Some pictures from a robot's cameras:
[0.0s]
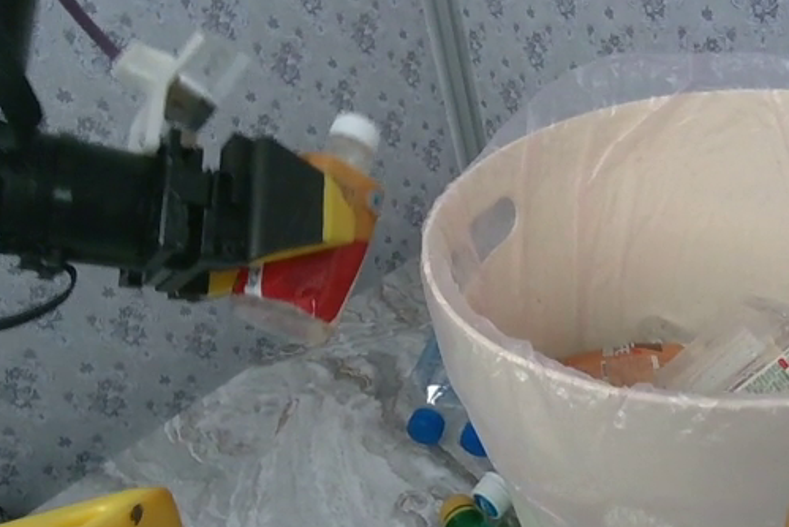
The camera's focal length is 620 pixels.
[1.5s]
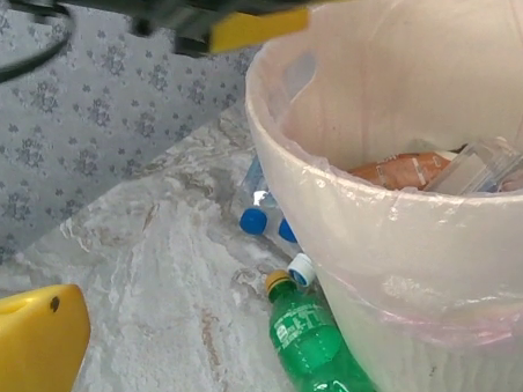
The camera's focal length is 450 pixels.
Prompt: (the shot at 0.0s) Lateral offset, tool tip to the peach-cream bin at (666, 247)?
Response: Right 5.2in

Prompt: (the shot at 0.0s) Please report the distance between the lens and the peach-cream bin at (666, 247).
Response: ~17.1in

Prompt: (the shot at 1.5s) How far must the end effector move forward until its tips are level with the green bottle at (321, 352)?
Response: ~8.0in

